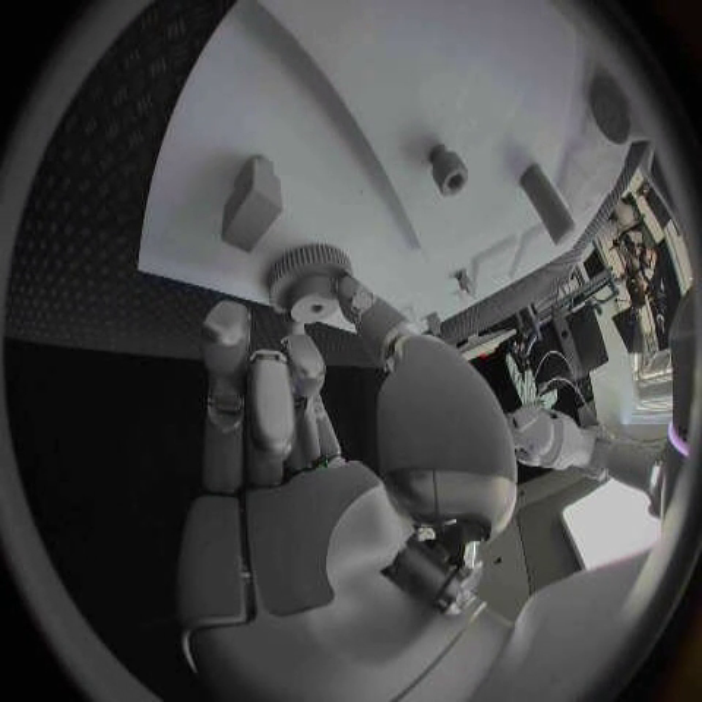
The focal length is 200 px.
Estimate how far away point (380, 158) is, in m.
0.065
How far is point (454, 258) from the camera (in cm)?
16.2
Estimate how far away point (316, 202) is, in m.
0.087
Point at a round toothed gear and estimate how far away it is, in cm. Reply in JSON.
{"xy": [309, 282], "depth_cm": 11.7}
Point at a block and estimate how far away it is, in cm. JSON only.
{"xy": [250, 202], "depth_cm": 5.1}
